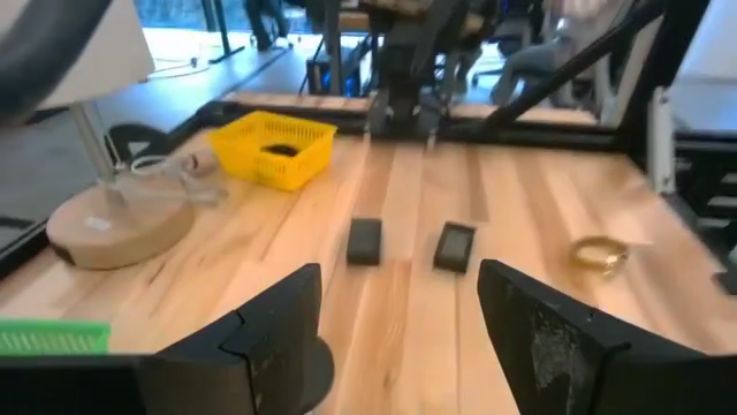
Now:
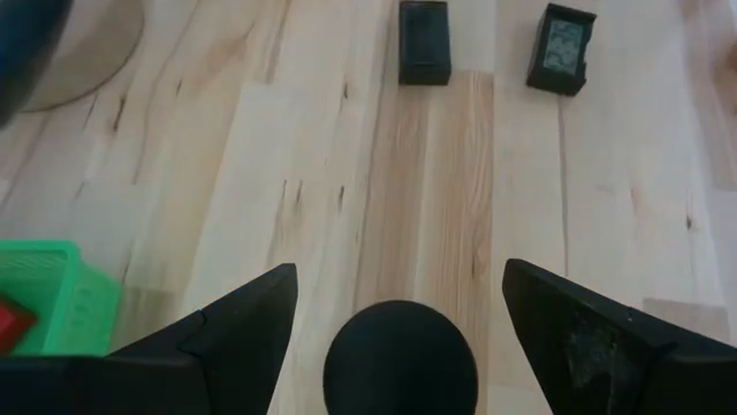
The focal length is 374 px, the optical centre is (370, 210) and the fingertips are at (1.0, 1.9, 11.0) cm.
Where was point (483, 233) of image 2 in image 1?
[396, 356]
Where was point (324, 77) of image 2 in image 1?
[298, 259]
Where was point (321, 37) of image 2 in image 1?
[301, 237]
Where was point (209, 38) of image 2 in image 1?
[229, 235]
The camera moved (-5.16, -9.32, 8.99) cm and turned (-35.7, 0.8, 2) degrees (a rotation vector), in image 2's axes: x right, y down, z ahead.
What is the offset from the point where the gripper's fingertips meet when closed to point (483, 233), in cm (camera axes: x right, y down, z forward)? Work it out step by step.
Same point in image 1: (396, 356)
Lens distortion: small
Corrected for the turn = (396, 356) rotated by (35.7, -0.8, -2) degrees = (390, 113)
Shift in y = 113 - 233 = -120 px
Pixels from centre = 113 - 210 = -97 px
Depth = (focal length * move down - pixels from centre * move ahead) / shift = (374 * (-9.32) - (-97) * 8.99) / (-120) = (-3485.68 - (-872.03)) / (-120) = -2613.65 / (-120) = 21.8 cm
Right of the camera = (x - centre x) * depth / focal length = (483 - 370) * 21.8 / 374 = 6.6 cm
Down from the camera = (y - centre y) * depth / focal length = (233 - 210) * 21.8 / 374 = 1.3 cm
Offset = (right, down, depth) - fingertips = (6.6, 1.3, 21.8) - (1.0, 1.9, 11.0) = (5.6, -0.6, 10.8) cm
Between the fingers? no
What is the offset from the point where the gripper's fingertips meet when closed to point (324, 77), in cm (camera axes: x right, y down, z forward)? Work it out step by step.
Same point in image 1: (298, 259)
Lens distortion: small
Corrected for the turn = (298, 259) rotated by (35.7, -0.8, -2) degrees = (281, 12)
Shift in y = 12 - 77 = -65 px
Pixels from centre = 12 - 210 = -198 px
Depth = (focal length * move down - pixels from centre * move ahead) / shift = (374 * (-9.32) - (-198) * 8.99) / (-65) = (-3485.68 - (-1780.02)) / (-65) = -1705.66 / (-65) = 26.2 cm
Right of the camera = (x - centre x) * depth / focal length = (324 - 370) * 26.2 / 374 = -3.2 cm
Down from the camera = (y - centre y) * depth / focal length = (77 - 210) * 26.2 / 374 = -9.3 cm
Offset = (right, down, depth) - fingertips = (-3.2, -9.3, 26.2) - (1.0, 1.9, 11.0) = (-4.2, -11.2, 15.2) cm
Between the fingers? no
